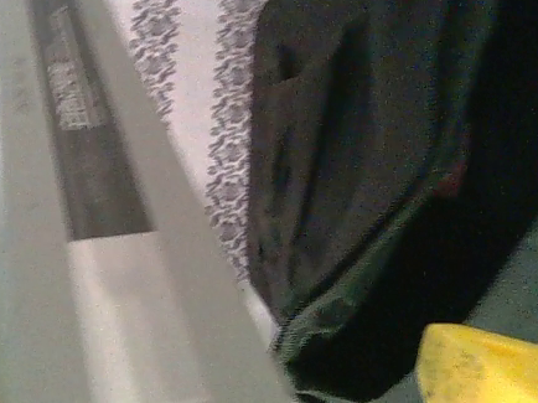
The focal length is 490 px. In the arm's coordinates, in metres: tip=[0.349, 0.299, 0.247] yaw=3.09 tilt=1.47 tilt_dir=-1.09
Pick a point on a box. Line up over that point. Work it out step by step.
Box: at (102, 273)
Spot straight below the gripper: right of the picture
Gap right in the picture ≈ 0.024 m (measured parallel to the ground, though from here the point appears left of the landing spot)
Gap up in the picture ≈ 0.005 m
Picture right, in the arm's axes = (cos(yaw), sin(yaw)) = (cos(3.09), sin(3.09)) = (-0.999, 0.052)
Picture up, in the arm's axes = (-sin(yaw), cos(yaw)) = (-0.052, -0.999)
Move = gap right * picture right + gap up * picture up = 0.024 * (-0.999, 0.052) + 0.005 * (-0.052, -0.999) = (-0.024, -0.004) m
Goal = tip + move = (0.349, 0.299) + (-0.024, -0.004) = (0.325, 0.295) m
Distance to move = sqrt((-0.024)^2 + (-0.004)^2) = 0.024 m
Lined up before moving (within 0.02 m)? 0.024 >= 0.02, so no
